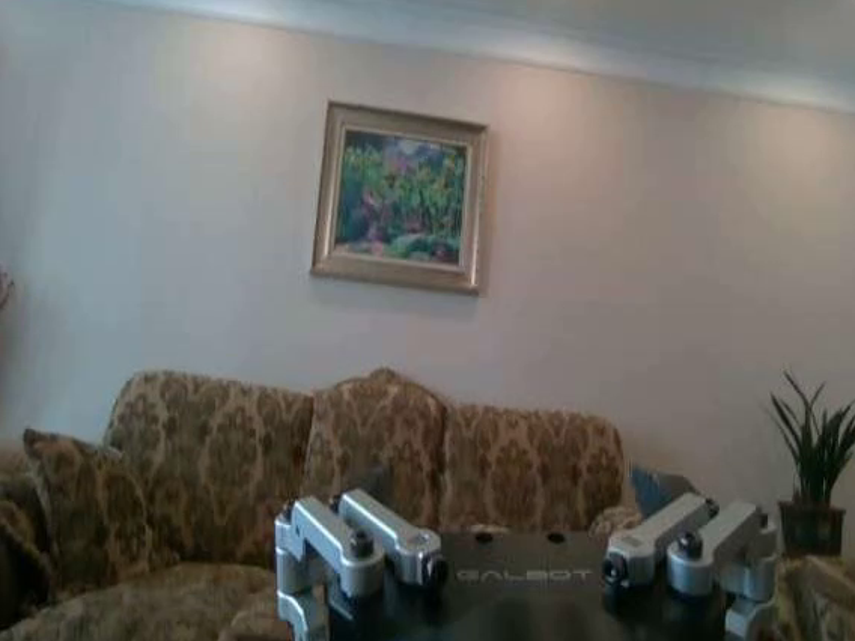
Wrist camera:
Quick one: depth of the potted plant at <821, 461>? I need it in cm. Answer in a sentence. From the viewpoint of this photo, the potted plant at <821, 461> is 213.4 centimetres away.
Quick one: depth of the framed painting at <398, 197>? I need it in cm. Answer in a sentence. From the viewpoint of this photo, the framed painting at <398, 197> is 237.7 centimetres away.
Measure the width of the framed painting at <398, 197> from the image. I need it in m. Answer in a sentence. The framed painting at <398, 197> measures 0.815 metres across.
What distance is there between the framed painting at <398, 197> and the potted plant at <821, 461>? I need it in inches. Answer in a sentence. The real-world distance between the framed painting at <398, 197> and the potted plant at <821, 461> is approximately 83.6 inches.
